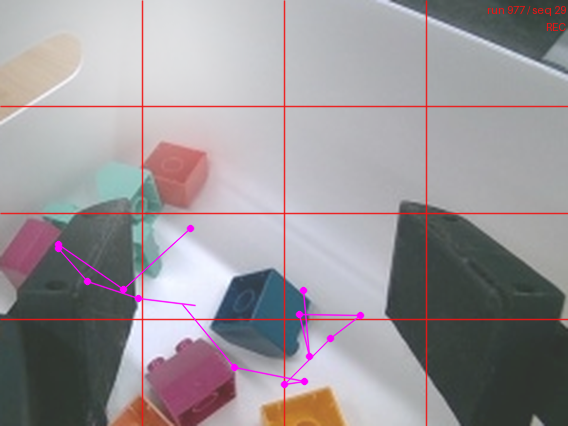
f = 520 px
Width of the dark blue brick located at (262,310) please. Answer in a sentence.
The real width of the dark blue brick located at (262,310) is roughly 42 mm.
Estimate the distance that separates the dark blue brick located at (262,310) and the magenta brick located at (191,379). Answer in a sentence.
The actual distance between the dark blue brick located at (262,310) and the magenta brick located at (191,379) is close to 45 mm.
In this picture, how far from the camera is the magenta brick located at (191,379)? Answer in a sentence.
From the viewpoint of this photo, the magenta brick located at (191,379) is 220 mm away.
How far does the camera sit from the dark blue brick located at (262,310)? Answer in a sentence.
Measured from the camera, the dark blue brick located at (262,310) is 238 mm away.
